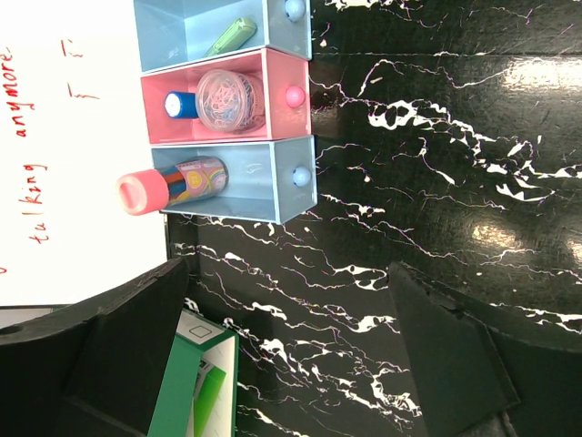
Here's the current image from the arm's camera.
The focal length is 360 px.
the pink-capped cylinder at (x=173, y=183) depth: 35.9 centimeters.
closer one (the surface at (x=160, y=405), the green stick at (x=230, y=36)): The green stick at (x=230, y=36).
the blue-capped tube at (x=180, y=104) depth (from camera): 35.9 centimeters.
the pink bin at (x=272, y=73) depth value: 29.7 centimeters.
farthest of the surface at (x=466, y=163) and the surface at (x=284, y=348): The surface at (x=284, y=348).
